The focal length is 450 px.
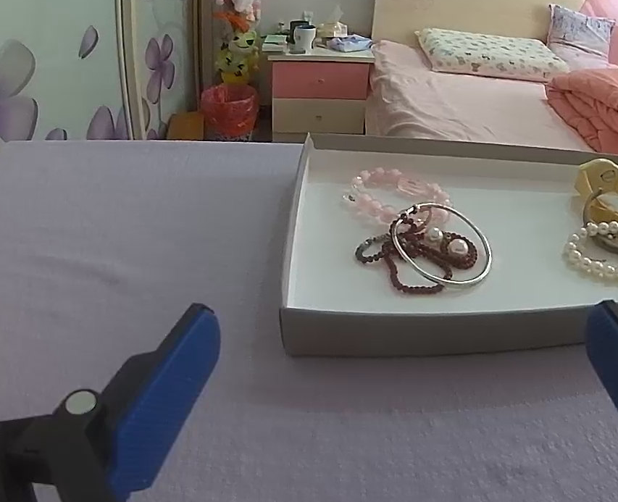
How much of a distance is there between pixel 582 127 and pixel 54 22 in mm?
1616

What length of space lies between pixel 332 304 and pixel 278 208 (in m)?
0.110

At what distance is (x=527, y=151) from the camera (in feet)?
1.200

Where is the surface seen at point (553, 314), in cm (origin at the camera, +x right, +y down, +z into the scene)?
(12.2, 3.6, 20.2)

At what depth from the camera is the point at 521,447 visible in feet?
0.585

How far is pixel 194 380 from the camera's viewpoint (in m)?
0.093

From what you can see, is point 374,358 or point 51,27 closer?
point 374,358

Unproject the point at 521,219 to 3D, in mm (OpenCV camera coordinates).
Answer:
(168, -23, 324)

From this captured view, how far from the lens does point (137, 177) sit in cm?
37.9

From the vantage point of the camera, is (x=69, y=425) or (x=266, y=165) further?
(x=266, y=165)

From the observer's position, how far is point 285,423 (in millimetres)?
199

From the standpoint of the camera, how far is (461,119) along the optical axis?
128.6 centimetres

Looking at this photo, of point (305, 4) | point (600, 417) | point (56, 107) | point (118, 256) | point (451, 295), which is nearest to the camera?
point (600, 417)

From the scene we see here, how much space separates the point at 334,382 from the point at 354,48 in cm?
191.1

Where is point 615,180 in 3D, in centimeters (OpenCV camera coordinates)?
(27.4, -5.7, 32.9)

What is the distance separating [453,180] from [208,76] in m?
2.034

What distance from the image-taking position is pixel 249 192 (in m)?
0.361

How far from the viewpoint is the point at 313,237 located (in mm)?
308

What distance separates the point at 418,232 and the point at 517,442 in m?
0.164

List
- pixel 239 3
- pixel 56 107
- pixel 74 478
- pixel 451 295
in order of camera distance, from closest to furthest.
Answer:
pixel 74 478, pixel 451 295, pixel 56 107, pixel 239 3

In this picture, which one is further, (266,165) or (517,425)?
(266,165)

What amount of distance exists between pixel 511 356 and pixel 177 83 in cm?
195.9

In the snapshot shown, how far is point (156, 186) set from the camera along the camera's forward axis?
1.202 ft
